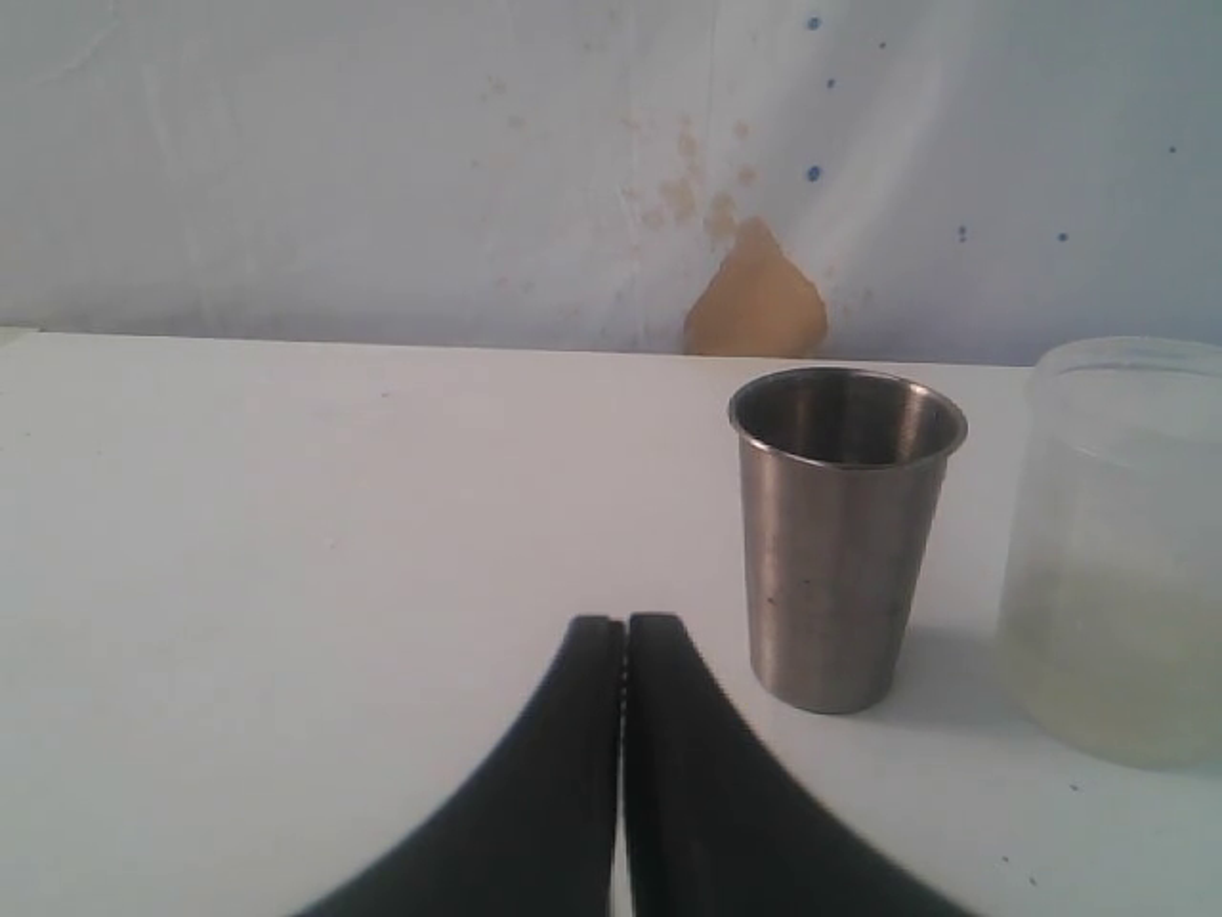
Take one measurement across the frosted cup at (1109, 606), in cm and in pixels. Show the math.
Actual size ≈ 16.2 cm
Edges: (1109, 339), (1109, 757)
Apparent size = 757 - 339 = 418 px
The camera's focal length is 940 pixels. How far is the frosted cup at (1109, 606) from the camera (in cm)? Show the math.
Depth = focal length · actual size / apparent size = 940 · 16.2 / 418 = 36.4 cm
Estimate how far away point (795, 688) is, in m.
0.39
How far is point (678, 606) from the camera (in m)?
0.45
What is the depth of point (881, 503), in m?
0.33
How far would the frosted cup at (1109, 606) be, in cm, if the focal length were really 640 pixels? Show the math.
Depth = focal length · actual size / apparent size = 640 · 16.2 / 418 = 24.8 cm
